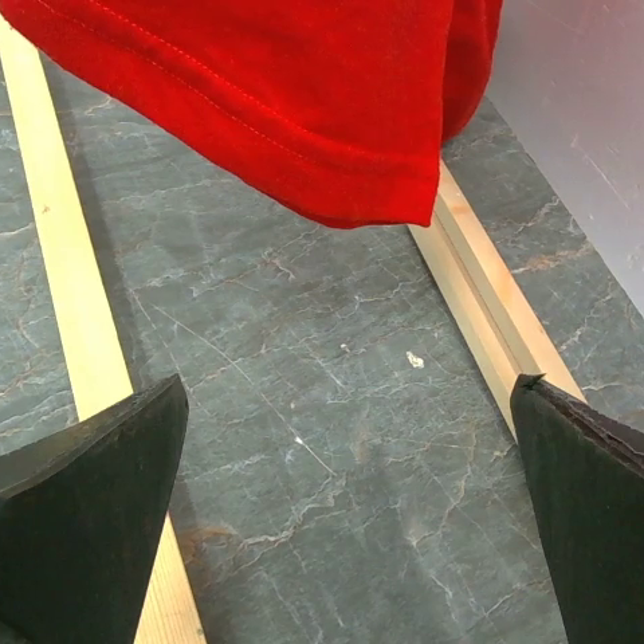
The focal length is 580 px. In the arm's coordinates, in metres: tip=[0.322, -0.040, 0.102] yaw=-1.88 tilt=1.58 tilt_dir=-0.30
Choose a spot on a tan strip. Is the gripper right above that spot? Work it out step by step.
Tan strip: pixel (94, 356)
Spot straight below the gripper: (298, 522)
Error right in the image ≈ -0.085 m
Error up in the image ≈ 0.049 m
Image right, in the arm's axes = (cos(yaw), sin(yaw)) = (cos(-1.88), sin(-1.88)) = (-0.304, -0.953)
Image up, in the arm's axes = (-sin(yaw), cos(yaw)) = (0.953, -0.304)
Move = error right * image right + error up * image up = -0.085 * (-0.304, -0.953) + 0.049 * (0.953, -0.304) = (0.073, 0.066) m
New position = tip + move = (0.322, -0.040) + (0.073, 0.066) = (0.395, 0.026) m
Length of the move = sqrt(0.073^2 + 0.066^2) = 0.098 m
Lined up (within 0.02 m)? 0.098 >= 0.02, so no
